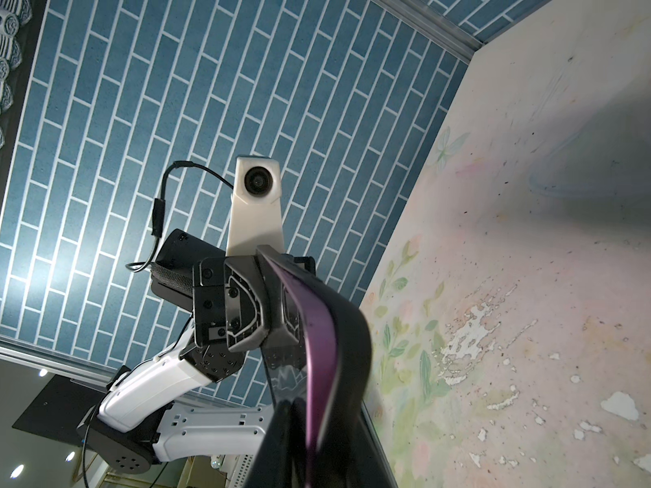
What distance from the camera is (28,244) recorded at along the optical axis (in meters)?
0.586

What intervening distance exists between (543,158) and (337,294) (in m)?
0.412

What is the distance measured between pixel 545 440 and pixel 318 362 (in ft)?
0.998

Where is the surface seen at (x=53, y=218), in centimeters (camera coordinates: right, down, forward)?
(-60.6, -5.3, 58.5)

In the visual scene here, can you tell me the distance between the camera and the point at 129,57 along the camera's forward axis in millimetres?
562

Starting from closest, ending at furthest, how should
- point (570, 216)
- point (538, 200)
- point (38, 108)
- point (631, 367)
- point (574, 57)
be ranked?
point (631, 367), point (570, 216), point (538, 200), point (574, 57), point (38, 108)

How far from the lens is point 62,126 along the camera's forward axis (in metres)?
0.559

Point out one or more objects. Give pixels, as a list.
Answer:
- case (321, 338)

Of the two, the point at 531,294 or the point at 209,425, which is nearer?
the point at 531,294

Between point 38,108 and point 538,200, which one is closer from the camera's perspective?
point 538,200

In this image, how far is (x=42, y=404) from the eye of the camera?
659 millimetres

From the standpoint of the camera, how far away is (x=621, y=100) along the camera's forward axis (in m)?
0.309

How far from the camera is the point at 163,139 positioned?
1.961 feet

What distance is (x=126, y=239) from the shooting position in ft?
2.030

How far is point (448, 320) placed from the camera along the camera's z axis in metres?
0.404

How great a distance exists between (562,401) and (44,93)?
3.065ft

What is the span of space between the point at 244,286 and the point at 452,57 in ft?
2.503

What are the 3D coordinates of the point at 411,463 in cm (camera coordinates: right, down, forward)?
(11.5, 27.7, 36.6)
